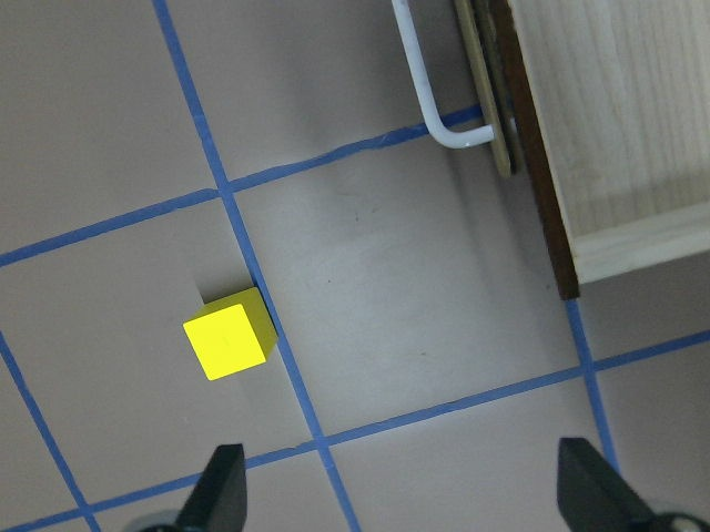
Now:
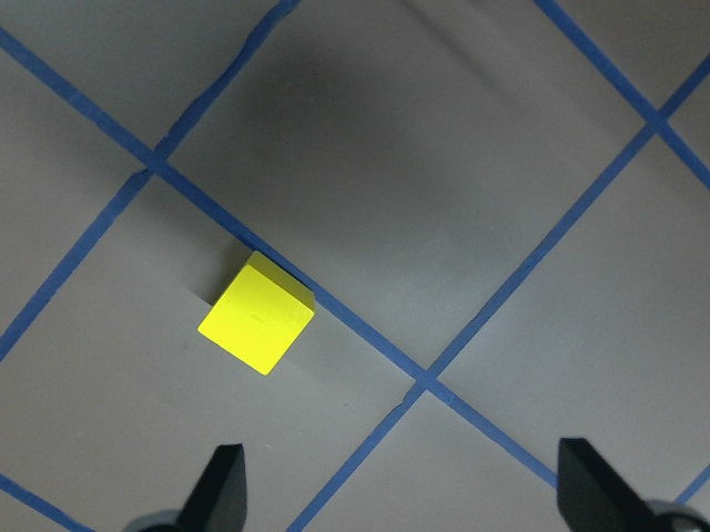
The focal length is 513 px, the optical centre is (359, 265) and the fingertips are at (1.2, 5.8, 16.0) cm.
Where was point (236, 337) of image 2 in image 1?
[205, 345]
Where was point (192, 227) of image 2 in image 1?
[222, 247]
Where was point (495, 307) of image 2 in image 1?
[397, 423]
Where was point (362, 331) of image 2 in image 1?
[295, 383]
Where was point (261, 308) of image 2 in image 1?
[232, 335]
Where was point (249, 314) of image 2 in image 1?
[222, 335]
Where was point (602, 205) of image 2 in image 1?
[516, 401]
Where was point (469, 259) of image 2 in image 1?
[398, 381]
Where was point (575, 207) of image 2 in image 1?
[494, 391]
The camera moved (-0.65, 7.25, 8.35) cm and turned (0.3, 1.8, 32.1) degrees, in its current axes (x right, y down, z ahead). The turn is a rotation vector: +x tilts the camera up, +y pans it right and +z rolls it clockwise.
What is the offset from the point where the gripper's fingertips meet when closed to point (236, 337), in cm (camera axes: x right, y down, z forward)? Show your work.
Same point in image 1: (205, 345)
Lens distortion: small
With the camera's turn undone = (205, 345) rotated by (-0.3, -1.8, -32.1) degrees = (256, 423)
Disparity in y = 423 − 337 = 86 px
Pixels from centre = 423 − 265 = 158 px
Depth = (focal length × move down − pixels from centre × move ahead) / disparity = (513 × 7.25 − 158 × 8.35) / 86 = (3719.25 − 1319.3) / 86 = 2399.95 / 86 = 27.9 cm
Right of the camera = (x − centre x) × depth / focal length = (236 − 359) × 27.9 / 513 = -6.7 cm
Down from the camera = (y − centre y) × depth / focal length = (337 − 265) × 27.9 / 513 = 3.9 cm
From the fingertips = (right, down, depth) − fingertips = (-6.7, 3.9, 27.9) − (1.2, 5.8, 16.0) = (-7.9, -1.9, 11.9) cm
Between the fingers? no
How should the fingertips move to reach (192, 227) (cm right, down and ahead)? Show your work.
Same point in image 1: (222, 247)
Lens distortion: small
With the camera's turn undone = (222, 247) rotated by (-0.3, -1.8, -32.1) degrees = (218, 330)
Disparity in y = 330 − 227 = 103 px
Pixels from centre = 330 − 265 = 65 px
Depth = (focal length × move down − pixels from centre × move ahead) / disparity = (513 × 7.25 − 65 × 8.35) / 103 = (3719.25 − 542.75) / 103 = 3176.5 / 103 = 30.8 cm
Right of the camera = (x − centre x) × depth / focal length = (192 − 359) × 30.8 / 513 = -10.0 cm
Down from the camera = (y − centre y) × depth / focal length = (227 − 265) × 30.8 / 513 = -2.3 cm
From the fingertips = (right, down, depth) − fingertips = (-10.0, -2.3, 30.8) − (1.2, 5.8, 16.0) = (-11.2, -8.1, 14.8) cm
Between the fingers? no
